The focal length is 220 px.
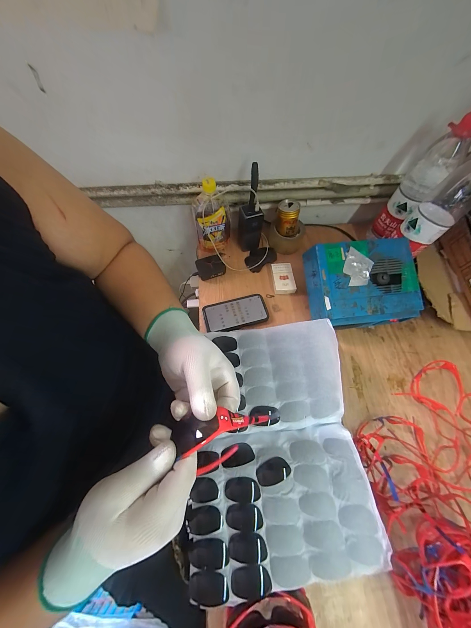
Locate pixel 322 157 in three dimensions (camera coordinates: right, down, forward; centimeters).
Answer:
(24.2, -43.2, 61.3)

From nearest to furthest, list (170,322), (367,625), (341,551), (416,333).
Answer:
(170,322) < (341,551) < (367,625) < (416,333)

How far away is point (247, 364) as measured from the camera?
43.1cm

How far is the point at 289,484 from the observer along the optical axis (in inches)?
13.90

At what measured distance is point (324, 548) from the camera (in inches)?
12.60

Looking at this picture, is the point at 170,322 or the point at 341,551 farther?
the point at 341,551

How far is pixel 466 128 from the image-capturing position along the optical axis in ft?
1.449

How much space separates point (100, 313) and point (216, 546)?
1.308 feet

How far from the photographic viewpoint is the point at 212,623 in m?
0.360

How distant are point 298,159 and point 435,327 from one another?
59.1 cm

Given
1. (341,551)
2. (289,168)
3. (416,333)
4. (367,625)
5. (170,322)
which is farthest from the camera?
(289,168)

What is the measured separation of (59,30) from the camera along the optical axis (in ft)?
1.107

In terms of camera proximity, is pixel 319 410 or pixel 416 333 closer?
pixel 319 410

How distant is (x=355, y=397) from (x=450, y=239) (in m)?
0.492

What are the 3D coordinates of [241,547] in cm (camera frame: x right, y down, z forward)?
(0.9, 36.3, 34.4)

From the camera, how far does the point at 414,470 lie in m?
0.445

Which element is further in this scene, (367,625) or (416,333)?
(416,333)

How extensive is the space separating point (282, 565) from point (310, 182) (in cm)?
78.0

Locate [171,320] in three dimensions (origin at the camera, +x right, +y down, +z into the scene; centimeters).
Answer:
(-8.4, 0.8, 29.0)

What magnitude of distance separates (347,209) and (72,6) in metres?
0.713

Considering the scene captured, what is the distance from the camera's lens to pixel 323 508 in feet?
1.115

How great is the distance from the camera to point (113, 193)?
567 mm

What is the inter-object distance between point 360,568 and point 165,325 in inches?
17.27
